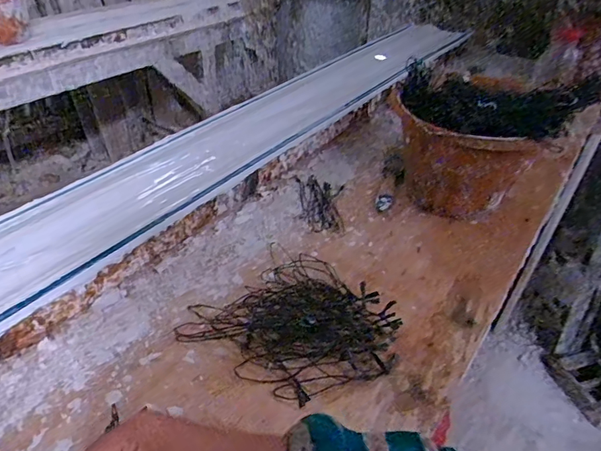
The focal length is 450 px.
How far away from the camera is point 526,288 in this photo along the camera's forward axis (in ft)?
5.696

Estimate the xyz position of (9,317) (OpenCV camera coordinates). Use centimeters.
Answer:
(-30.6, 9.7, 45.5)

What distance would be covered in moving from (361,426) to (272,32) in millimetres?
2114

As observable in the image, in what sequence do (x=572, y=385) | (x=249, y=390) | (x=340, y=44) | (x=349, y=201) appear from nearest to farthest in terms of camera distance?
(x=249, y=390) → (x=349, y=201) → (x=572, y=385) → (x=340, y=44)

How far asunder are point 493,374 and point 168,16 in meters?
1.709

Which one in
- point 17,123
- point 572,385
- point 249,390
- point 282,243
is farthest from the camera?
point 17,123

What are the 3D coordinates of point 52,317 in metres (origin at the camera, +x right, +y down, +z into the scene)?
(-0.288, 0.106, 0.506)

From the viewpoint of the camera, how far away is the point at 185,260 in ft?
2.044

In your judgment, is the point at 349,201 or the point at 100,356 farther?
the point at 349,201

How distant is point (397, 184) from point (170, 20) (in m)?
1.299

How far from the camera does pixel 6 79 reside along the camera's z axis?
1222mm

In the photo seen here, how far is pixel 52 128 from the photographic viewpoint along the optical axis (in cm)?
237.6

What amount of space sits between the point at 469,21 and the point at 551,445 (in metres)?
1.323

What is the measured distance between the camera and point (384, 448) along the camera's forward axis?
0.373 metres

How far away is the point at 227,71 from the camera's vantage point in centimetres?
237.9

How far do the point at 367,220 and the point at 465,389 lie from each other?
1042 mm

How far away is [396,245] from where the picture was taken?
681 mm

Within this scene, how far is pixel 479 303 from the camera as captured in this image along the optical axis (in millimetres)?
605

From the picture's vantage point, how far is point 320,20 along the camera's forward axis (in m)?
2.058

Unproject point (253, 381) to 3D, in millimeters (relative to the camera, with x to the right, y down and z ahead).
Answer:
(-51, 169, 483)

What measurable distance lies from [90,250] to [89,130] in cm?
216.9

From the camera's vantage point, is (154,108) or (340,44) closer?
(340,44)

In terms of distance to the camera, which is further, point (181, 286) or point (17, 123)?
point (17, 123)
